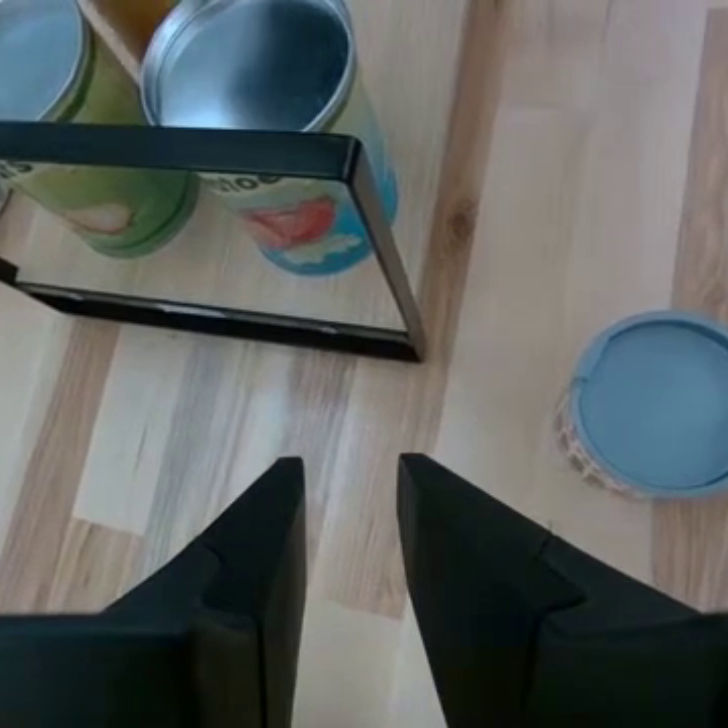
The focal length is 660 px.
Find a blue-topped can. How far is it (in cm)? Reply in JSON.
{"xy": [668, 411], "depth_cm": 23.0}
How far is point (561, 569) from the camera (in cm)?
6.7
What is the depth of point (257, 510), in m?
0.083
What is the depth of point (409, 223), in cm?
27.9
